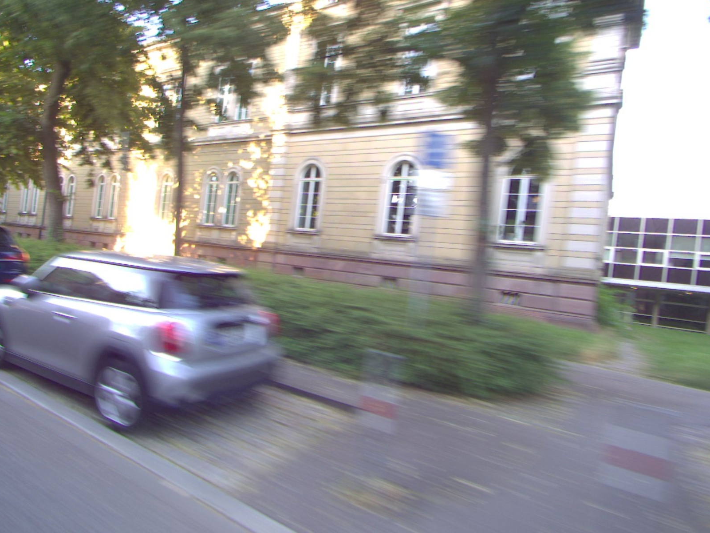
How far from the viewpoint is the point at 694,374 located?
838 cm

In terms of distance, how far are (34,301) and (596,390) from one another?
7128mm

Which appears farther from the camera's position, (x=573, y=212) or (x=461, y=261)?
(x=461, y=261)

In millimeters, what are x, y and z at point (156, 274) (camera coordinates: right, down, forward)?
(-1726, 67, 3704)

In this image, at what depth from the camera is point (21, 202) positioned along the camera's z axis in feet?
130

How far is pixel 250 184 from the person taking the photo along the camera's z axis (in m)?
25.3

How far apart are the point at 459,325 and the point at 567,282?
12088 mm

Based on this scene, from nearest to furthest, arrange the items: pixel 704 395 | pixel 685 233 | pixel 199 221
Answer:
pixel 704 395
pixel 199 221
pixel 685 233

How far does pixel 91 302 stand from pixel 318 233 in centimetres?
1801

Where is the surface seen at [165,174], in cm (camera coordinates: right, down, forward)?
(-1289, -600, 2928)

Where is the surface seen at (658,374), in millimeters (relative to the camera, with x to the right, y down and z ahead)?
(5721, 1969, 8587)

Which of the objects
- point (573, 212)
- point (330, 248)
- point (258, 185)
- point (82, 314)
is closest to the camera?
point (82, 314)

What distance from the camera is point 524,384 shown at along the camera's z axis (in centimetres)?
566

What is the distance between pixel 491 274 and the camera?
6278 millimetres

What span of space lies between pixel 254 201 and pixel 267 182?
136 cm

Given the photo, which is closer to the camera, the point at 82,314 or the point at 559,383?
the point at 82,314

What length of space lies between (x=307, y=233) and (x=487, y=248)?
54.0ft

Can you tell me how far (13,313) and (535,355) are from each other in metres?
6.14

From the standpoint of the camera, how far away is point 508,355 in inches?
225

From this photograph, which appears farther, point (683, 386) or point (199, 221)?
point (199, 221)

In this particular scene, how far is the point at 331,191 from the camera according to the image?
858 inches

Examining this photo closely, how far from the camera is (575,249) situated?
53.4ft

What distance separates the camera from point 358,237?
20842 mm
